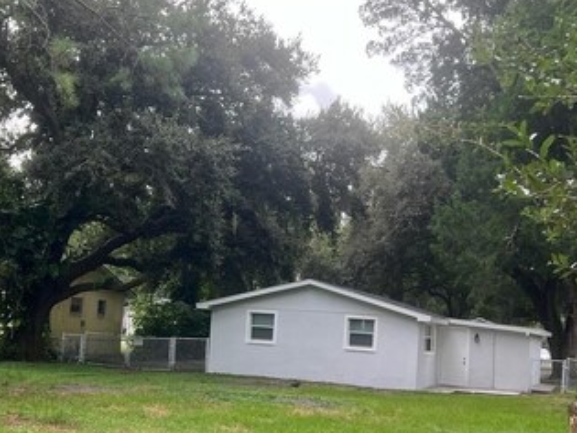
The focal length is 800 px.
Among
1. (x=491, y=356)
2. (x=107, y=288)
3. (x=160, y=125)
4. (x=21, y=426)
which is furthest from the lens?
(x=107, y=288)

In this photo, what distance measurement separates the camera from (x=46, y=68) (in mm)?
20296

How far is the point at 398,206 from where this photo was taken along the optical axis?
94.2 feet

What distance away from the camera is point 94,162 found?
68.4 ft

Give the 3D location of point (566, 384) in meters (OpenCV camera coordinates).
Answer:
(9.48, 5.72, 26.89)

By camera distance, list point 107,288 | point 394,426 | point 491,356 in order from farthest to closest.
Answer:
point 107,288, point 491,356, point 394,426

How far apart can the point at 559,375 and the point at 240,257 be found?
1378 centimetres

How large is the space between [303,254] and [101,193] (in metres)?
8.33

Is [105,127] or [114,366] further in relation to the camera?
[114,366]

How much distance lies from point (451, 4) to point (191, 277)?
12.8 metres

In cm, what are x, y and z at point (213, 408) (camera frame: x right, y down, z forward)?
(-128, 326, 1340)

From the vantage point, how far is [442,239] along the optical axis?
21723 millimetres

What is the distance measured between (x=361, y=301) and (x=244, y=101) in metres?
7.13

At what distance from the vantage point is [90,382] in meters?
18.1

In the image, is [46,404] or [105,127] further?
[105,127]

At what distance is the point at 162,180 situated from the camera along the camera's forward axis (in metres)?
21.4

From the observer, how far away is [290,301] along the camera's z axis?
23234 millimetres

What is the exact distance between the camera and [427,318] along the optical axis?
2199cm

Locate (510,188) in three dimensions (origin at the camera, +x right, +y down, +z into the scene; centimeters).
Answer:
(95, -12, 343)

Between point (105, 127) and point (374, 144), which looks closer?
point (105, 127)

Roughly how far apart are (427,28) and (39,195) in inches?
471

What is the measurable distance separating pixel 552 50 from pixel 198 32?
1924 cm

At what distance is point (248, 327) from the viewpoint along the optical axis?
23.6 meters
